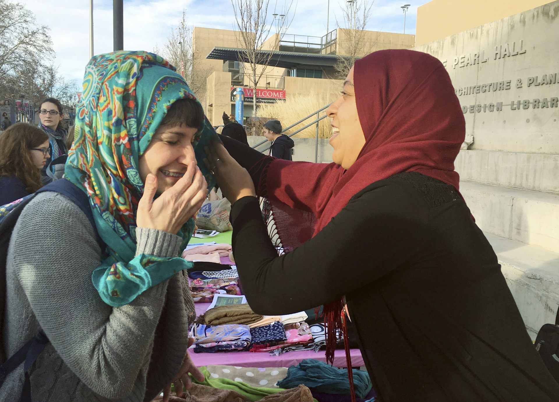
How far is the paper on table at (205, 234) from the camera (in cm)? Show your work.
Opposite edges: (194, 232), (218, 233)
Physical size ≈ 32.0 cm
Size in pixels = √((218 - 194)² + (233 - 232)²) = 24 px
Focal length ≈ 440 px
Depth = focal length · physical size / size in pixels = 440 · 32.0 / 24 = 586.7 cm
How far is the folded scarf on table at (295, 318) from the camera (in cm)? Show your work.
Opposite edges: (280, 321), (307, 315)
Physical size ≈ 20.4 cm
Size in pixels = √((307 - 280)² + (321 - 315)²) = 28 px
Depth = focal length · physical size / size in pixels = 440 · 20.4 / 28 = 320.6 cm
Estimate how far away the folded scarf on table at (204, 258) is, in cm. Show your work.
Opposite edges: (184, 258), (220, 258)
Physical size ≈ 37.7 cm
Size in pixels = 220 - 184 = 36 px
Depth = focal length · physical size / size in pixels = 440 · 37.7 / 36 = 460.8 cm
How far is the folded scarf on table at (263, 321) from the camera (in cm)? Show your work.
Opposite edges: (249, 326), (280, 316)
Physical size ≈ 24.3 cm
Size in pixels = √((280 - 249)² + (326 - 316)²) = 33 px
Depth = focal length · physical size / size in pixels = 440 · 24.3 / 33 = 324.0 cm
